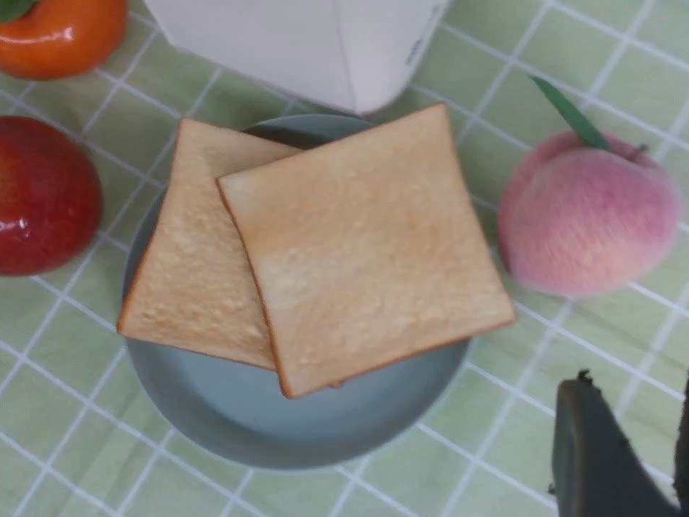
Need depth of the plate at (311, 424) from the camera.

0.340 meters

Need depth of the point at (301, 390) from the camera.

0.306 meters

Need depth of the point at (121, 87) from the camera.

0.410 meters

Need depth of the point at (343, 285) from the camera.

0.308 meters

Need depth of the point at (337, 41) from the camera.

0.263 meters

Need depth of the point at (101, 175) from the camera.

0.401 meters

